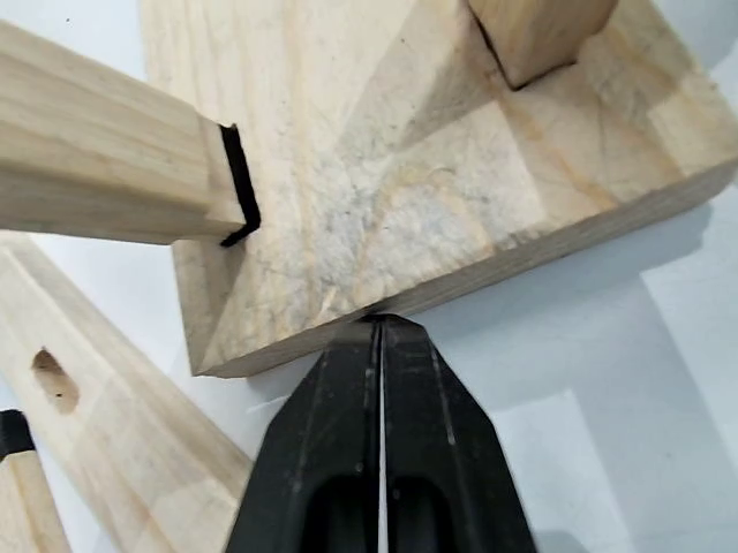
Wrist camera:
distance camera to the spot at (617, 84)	6.8 centimetres
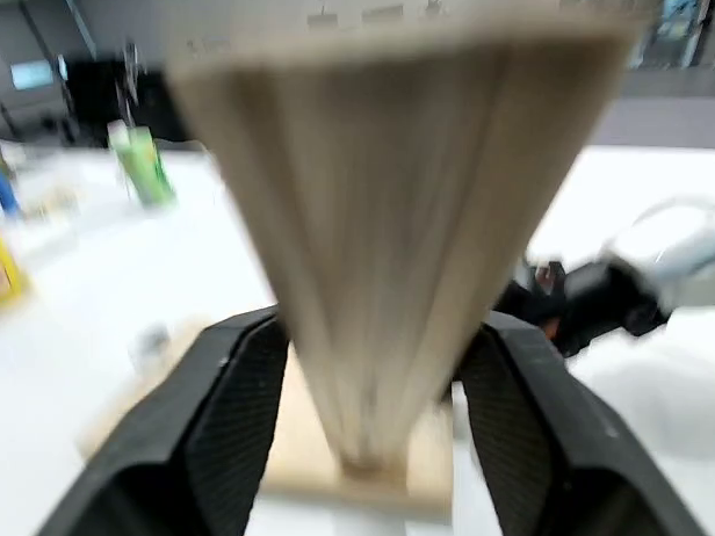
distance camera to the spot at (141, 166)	59.1 centimetres
